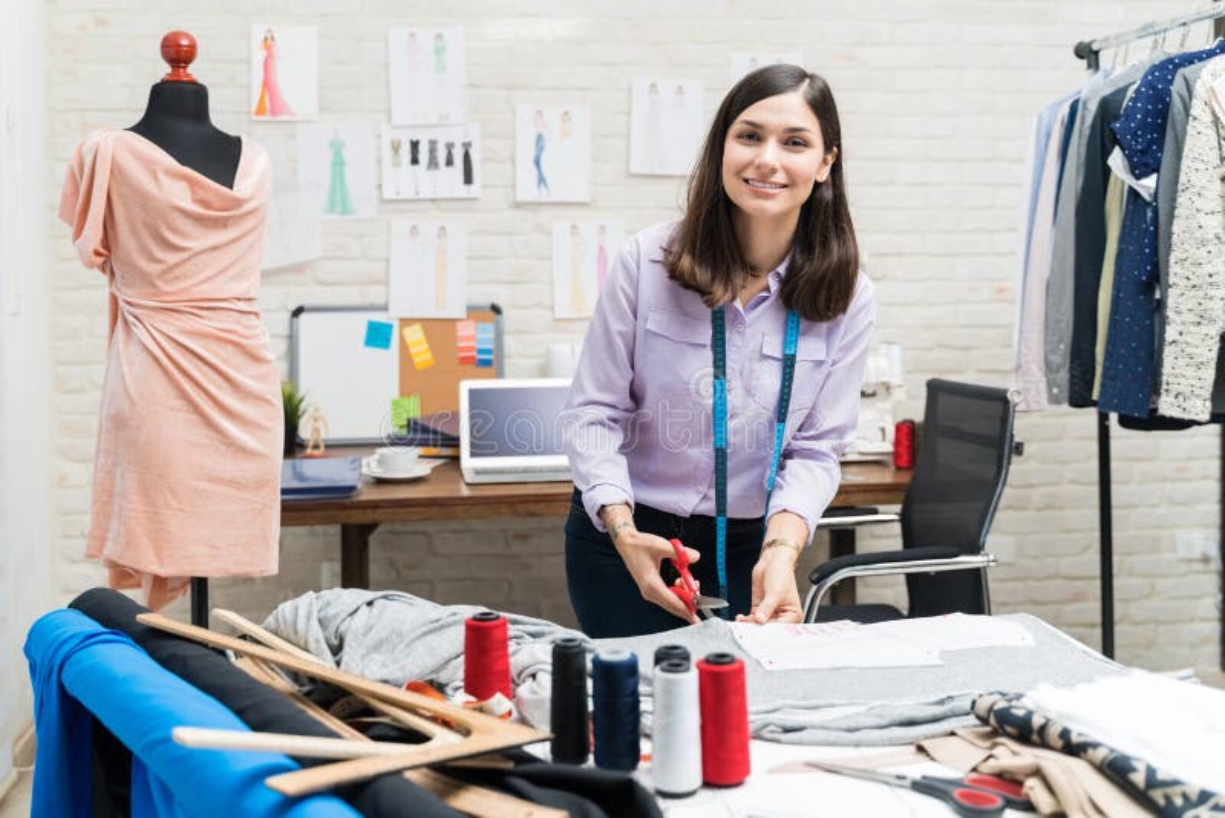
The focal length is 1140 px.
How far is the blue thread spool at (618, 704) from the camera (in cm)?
120.2
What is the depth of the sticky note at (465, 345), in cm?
364.8
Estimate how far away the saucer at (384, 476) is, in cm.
315.8
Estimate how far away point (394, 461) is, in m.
3.146
